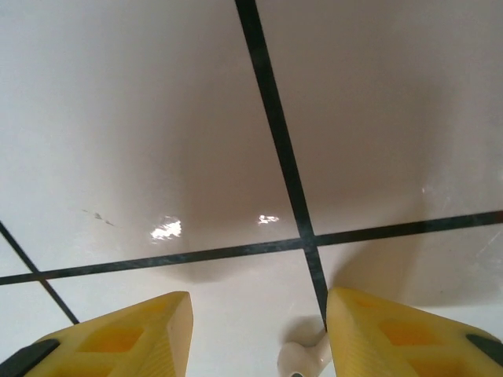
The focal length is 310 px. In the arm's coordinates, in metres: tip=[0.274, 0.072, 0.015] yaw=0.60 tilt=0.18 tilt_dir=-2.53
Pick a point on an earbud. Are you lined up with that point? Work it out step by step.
Earbud: pixel (302, 361)
Spot straight below the gripper: (261, 291)
Gap right in the picture ≈ 0.014 m
Gap up in the picture ≈ -0.023 m
Picture right, in the arm's axes = (cos(yaw), sin(yaw)) = (cos(0.60), sin(0.60)) = (0.825, 0.565)
Picture up, in the arm's axes = (-sin(yaw), cos(yaw)) = (-0.565, 0.825)
Move = gap right · picture right + gap up · picture up = 0.014 · (0.825, 0.565) + (-0.023) · (-0.565, 0.825) = (0.025, -0.011) m
Target = tip + move = (0.274, 0.072) + (0.025, -0.011) = (0.299, 0.061) m
Distance to move = √(0.025² + (-0.011)²) = 0.027 m
Lined up (within 0.02 m)? 0.027 ≥ 0.02, so no
